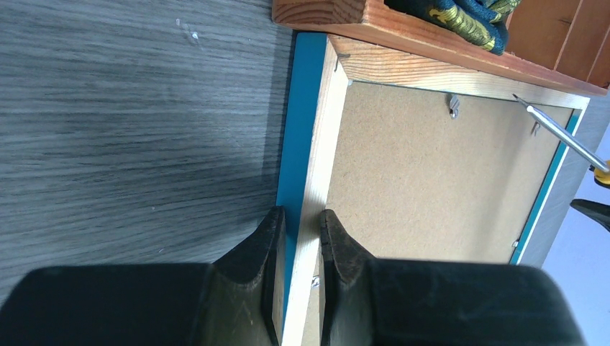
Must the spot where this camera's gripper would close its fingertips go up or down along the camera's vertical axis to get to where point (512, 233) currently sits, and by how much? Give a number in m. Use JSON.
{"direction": "down", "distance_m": 0.061}

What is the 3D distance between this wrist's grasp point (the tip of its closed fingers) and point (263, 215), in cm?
1.7

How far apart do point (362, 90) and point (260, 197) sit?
70 mm

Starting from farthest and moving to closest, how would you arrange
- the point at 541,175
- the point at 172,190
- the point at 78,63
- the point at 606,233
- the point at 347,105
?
the point at 606,233
the point at 541,175
the point at 347,105
the point at 172,190
the point at 78,63

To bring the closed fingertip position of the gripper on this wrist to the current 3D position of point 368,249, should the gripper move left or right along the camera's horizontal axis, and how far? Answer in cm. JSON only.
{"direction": "right", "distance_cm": 4.4}

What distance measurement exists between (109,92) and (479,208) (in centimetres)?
31.5

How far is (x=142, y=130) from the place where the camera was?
0.344ft

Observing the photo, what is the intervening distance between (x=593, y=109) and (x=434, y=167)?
46.6 centimetres

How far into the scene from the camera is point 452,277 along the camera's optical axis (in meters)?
0.033

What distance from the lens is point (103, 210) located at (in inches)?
4.18

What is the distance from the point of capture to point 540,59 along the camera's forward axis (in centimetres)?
19.2

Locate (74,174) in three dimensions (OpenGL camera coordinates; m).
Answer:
(-0.073, 0.000, -0.097)

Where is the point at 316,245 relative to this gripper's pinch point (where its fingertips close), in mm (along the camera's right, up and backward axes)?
(8, -17, -4)

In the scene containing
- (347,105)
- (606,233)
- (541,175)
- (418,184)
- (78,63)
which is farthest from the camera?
(606,233)

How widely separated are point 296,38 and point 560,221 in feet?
2.572

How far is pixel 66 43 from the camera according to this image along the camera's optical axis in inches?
3.36

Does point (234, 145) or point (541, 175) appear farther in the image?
point (541, 175)

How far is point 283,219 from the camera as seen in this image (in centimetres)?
13.1

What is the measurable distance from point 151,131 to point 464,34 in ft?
0.342

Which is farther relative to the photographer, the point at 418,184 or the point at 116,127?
the point at 418,184

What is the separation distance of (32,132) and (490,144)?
11.61 inches

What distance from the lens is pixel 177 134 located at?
112 mm

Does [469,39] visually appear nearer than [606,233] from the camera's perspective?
Yes

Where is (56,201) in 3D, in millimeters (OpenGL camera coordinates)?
(-78, -8, -97)

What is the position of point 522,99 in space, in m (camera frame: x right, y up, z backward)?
(0.178, 0.061, -0.252)

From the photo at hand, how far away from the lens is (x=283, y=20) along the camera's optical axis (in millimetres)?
114

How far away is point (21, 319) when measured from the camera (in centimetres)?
3.1
